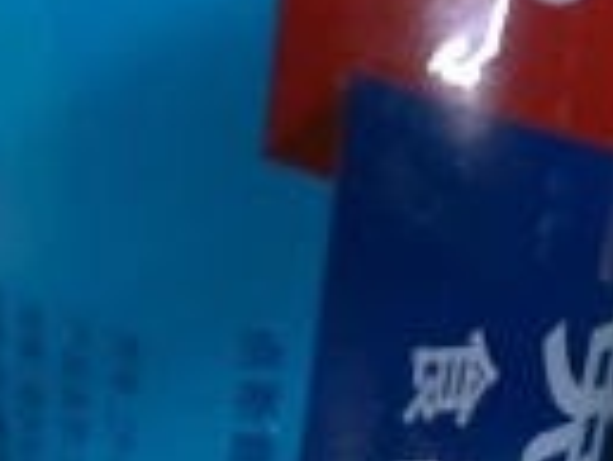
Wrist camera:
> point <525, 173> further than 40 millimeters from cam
Yes
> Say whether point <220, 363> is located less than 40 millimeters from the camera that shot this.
No
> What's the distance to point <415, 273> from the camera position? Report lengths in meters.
0.064 meters from the camera.
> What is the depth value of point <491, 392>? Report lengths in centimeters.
Point <491, 392> sits about 6.9 centimeters away.
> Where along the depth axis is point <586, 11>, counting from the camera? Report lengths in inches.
Maybe 2.5 inches.
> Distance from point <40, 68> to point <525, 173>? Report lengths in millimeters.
About 30 millimeters apart.
